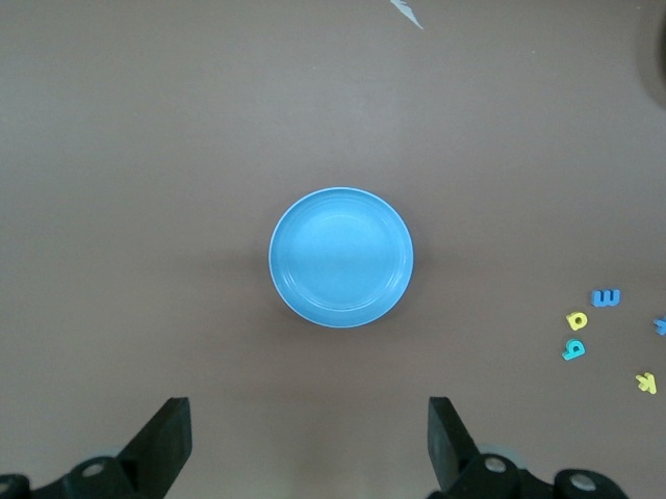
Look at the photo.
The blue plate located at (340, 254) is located 0.411 m from the end effector's fingertips.
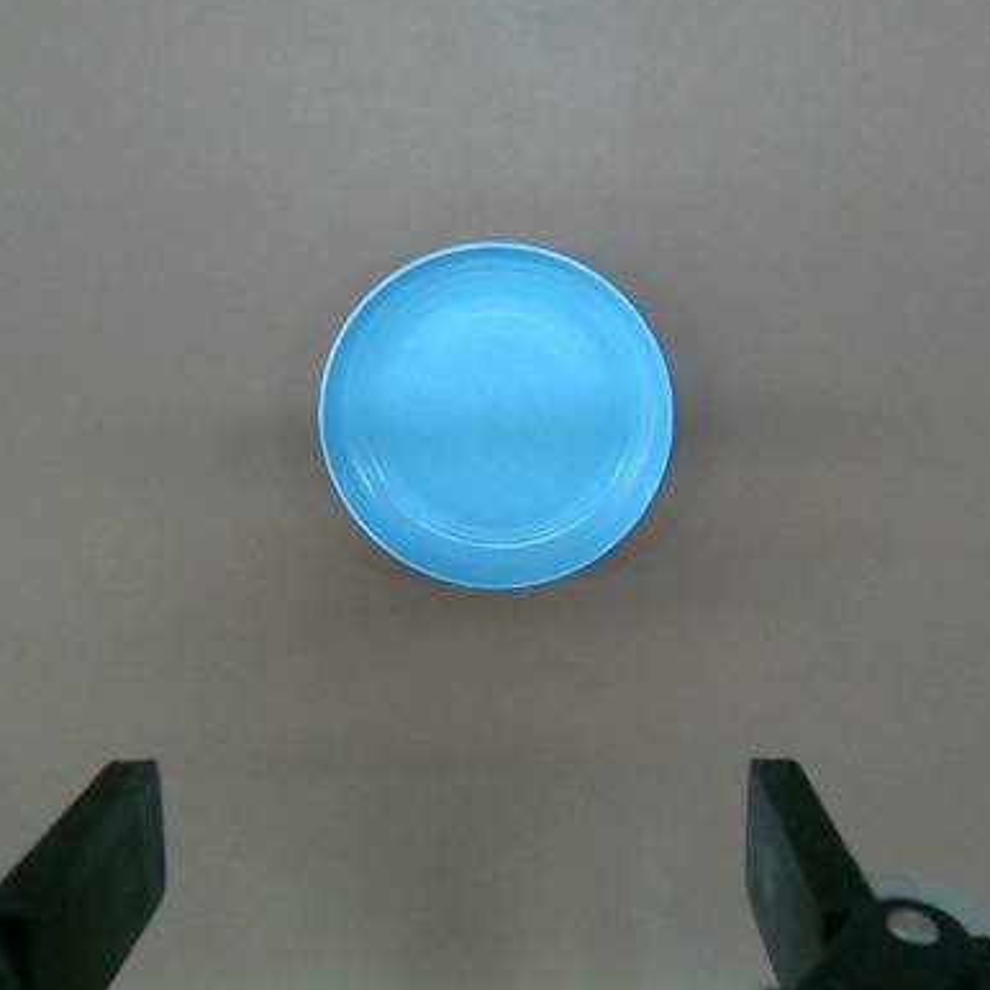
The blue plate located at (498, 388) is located 0.412 m from the end effector's fingertips.
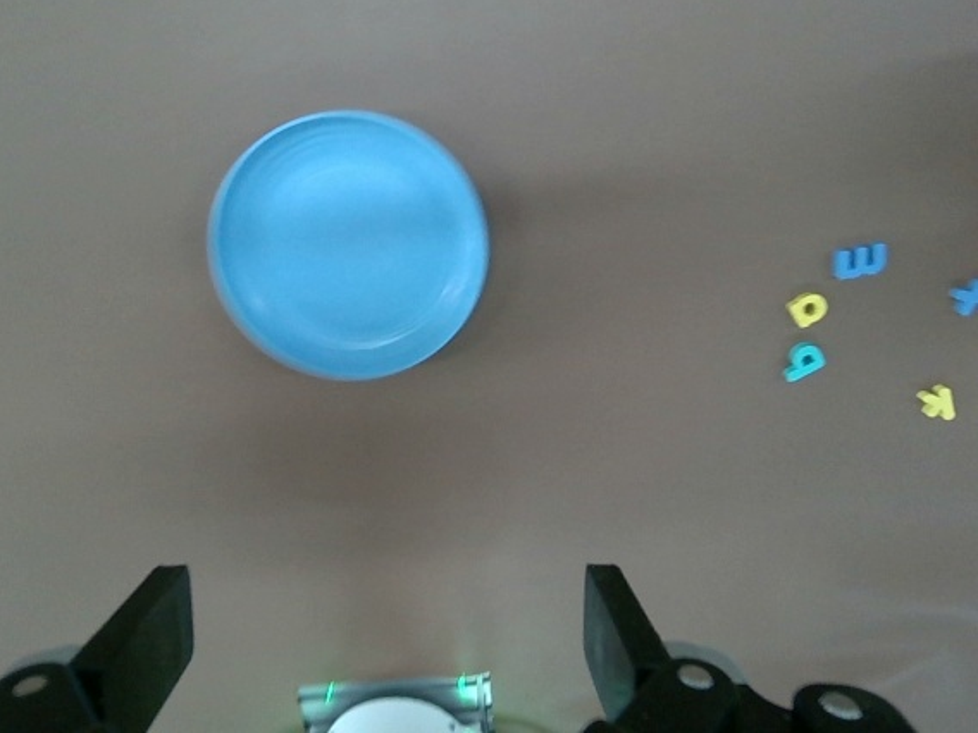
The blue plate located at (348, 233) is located 0.359 m from the end effector's fingertips.
